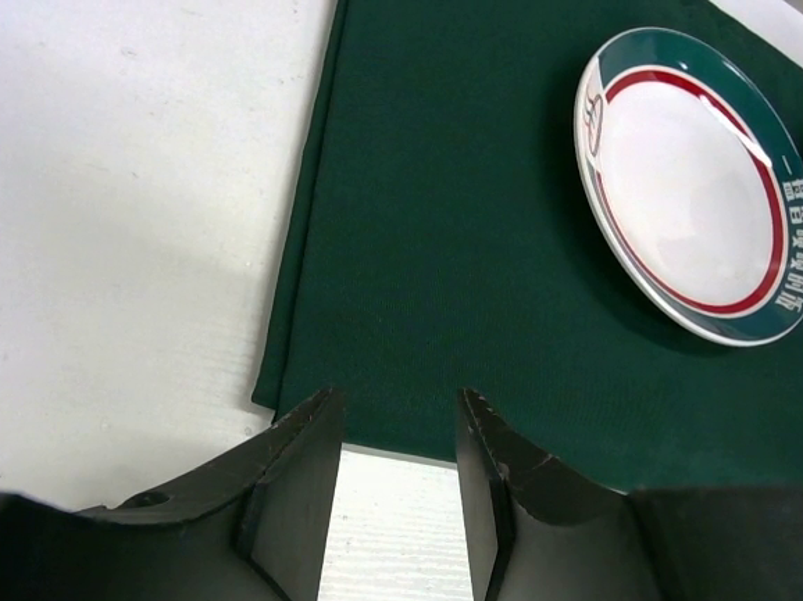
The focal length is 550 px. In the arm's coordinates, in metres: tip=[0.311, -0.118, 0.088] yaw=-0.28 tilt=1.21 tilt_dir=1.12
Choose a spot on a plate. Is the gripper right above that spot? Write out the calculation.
Plate: pixel (688, 182)
Where the gripper would land: (332, 433)
Error right in the image ≈ 0.211 m
Error up in the image ≈ 0.160 m
Image right, in the arm's axes = (cos(yaw), sin(yaw)) = (cos(-0.28), sin(-0.28)) = (0.961, -0.276)
Image up, in the arm's axes = (-sin(yaw), cos(yaw)) = (0.276, 0.961)
Move = error right · image right + error up · image up = 0.211 · (0.961, -0.276) + 0.160 · (0.276, 0.961) = (0.247, 0.096) m
Target = tip + move = (0.311, -0.118) + (0.247, 0.096) = (0.558, -0.022) m
Length of the move = √(0.247² + 0.096²) = 0.265 m
Lined up (within 0.02 m)? 0.265 ≥ 0.02, so no
